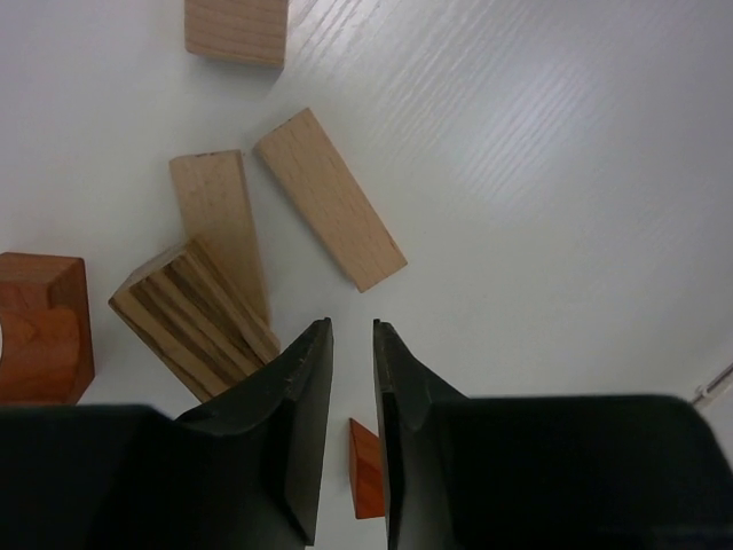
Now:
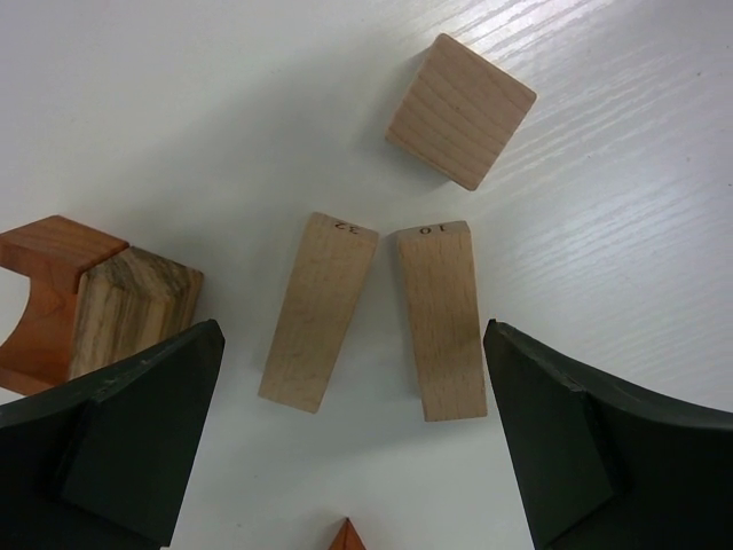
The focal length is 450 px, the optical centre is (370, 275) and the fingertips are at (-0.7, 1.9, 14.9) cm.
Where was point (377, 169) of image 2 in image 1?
[210, 93]
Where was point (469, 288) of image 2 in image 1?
[332, 156]
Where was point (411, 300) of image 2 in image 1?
[291, 190]
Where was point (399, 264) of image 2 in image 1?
[267, 164]
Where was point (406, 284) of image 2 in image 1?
[281, 179]
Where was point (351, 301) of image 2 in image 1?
[242, 213]
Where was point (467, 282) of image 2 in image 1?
[329, 152]
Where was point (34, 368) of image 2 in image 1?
[31, 393]
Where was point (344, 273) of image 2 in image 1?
[223, 191]
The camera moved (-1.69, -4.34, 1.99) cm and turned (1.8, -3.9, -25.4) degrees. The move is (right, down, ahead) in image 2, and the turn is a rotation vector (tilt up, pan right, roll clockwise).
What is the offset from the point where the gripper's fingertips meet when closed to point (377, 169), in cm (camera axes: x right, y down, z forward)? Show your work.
Match in image 1: (210, 93)
Lens distortion: small
Without the rotation = (210, 93) rotated by (-1.8, 3.9, 25.4) degrees = (332, 69)
Shift in y = 69 - 169 = -100 px
Pixels from centre = 69 - 275 = -206 px
Depth = (focal length × move down - pixels from centre × move ahead) / shift = (450 × (-4.34) - (-206) × 1.99) / (-100) = (-1953 - (-409.94)) / (-100) = -1543.06 / (-100) = 15.4 cm
Right of the camera = (x - centre x) × depth / focal length = (377 - 370) × 15.4 / 450 = 0.2 cm
Down from the camera = (y - centre y) × depth / focal length = (169 - 275) × 15.4 / 450 = -3.6 cm
Offset = (right, down, depth) - fingertips = (0.2, -3.6, 15.4) - (-0.7, 1.9, 14.9) = (0.9, -5.5, 0.5) cm
Would closing now pinch that exact spot? no
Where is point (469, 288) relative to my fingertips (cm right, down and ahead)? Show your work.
Match in image 1: (332, 156)
Lens distortion: small
Without the rotation = (332, 156) rotated by (-1.8, 3.9, 25.4) degrees = (413, 172)
Shift in y = 172 - 288 = -116 px
Pixels from centre = 172 - 275 = -103 px
Depth = (focal length × move down - pixels from centre × move ahead) / shift = (450 × (-4.34) - (-103) × 1.99) / (-116) = (-1953 - (-204.97)) / (-116) = -1748.03 / (-116) = 15.1 cm
Right of the camera = (x - centre x) × depth / focal length = (469 - 370) × 15.1 / 450 = 3.3 cm
Down from the camera = (y - centre y) × depth / focal length = (288 - 275) × 15.1 / 450 = 0.4 cm
Offset = (right, down, depth) - fingertips = (3.3, 0.4, 15.1) - (-0.7, 1.9, 14.9) = (4.0, -1.5, 0.2) cm
Would closing now pinch that exact spot? maybe
